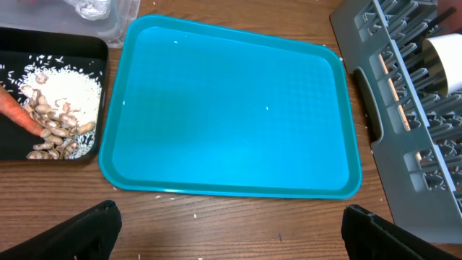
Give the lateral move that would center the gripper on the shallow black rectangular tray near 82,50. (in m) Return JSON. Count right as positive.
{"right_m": -0.227}

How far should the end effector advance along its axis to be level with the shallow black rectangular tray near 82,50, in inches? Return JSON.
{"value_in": 11.8}

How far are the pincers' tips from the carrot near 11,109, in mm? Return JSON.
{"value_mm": 356}

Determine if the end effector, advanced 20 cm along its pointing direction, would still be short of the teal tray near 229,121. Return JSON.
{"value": true}

